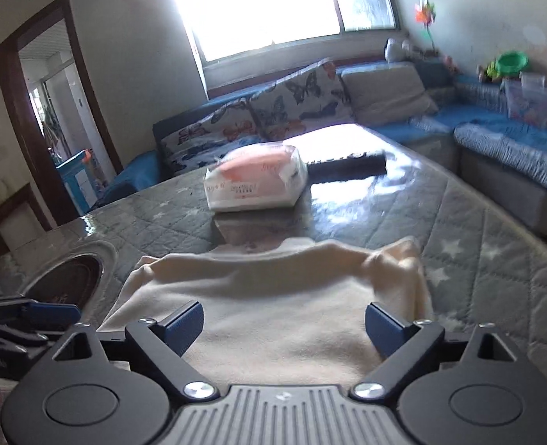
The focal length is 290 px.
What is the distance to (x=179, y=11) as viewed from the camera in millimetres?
1557

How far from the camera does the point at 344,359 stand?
5.33 inches

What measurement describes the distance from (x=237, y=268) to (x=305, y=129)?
166.3 centimetres

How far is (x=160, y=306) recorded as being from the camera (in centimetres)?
21.5

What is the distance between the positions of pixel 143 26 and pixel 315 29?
1615 mm

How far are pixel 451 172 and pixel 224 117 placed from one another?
1.41 metres

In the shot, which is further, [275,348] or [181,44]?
[181,44]

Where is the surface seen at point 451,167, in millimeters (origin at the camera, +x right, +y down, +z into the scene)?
(1005, -321, 1406)

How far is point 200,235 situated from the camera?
0.35 metres

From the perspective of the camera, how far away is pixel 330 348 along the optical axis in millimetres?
145

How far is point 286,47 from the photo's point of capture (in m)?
2.27

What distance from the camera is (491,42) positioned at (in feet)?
4.39

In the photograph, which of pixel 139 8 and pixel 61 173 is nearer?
pixel 139 8

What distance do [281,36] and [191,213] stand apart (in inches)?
103.18

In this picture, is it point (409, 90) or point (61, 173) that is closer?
point (409, 90)

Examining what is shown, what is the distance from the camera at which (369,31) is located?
2.28 m

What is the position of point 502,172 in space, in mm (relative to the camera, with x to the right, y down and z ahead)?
(1097, -256, 1061)

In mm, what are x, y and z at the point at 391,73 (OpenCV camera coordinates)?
(799, -1041, 1700)

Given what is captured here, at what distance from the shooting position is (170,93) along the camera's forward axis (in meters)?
1.81

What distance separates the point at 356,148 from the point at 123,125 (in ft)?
6.36

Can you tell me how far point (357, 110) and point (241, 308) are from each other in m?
1.87

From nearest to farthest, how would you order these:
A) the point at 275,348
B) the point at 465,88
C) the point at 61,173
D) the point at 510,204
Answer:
the point at 275,348
the point at 510,204
the point at 465,88
the point at 61,173

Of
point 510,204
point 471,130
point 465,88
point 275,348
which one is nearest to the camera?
point 275,348
